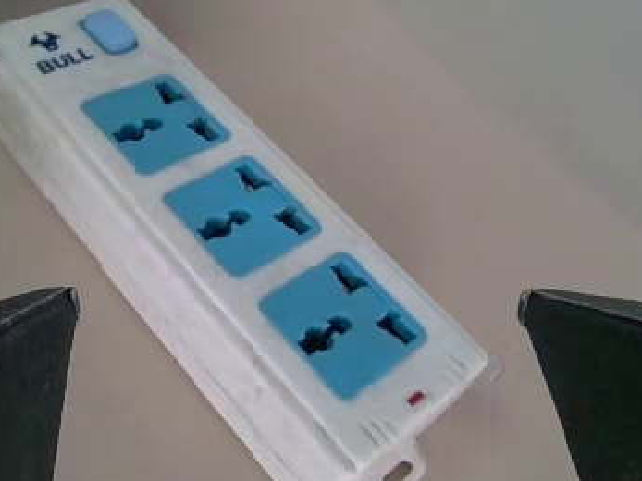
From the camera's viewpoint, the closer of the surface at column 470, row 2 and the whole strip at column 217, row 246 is the whole strip at column 217, row 246.
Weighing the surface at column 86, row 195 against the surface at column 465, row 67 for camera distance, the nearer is the surface at column 86, row 195.
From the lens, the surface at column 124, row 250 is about 21 centimeters away.
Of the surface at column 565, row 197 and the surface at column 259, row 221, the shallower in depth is the surface at column 259, row 221.
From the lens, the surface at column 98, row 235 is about 22 centimeters away.
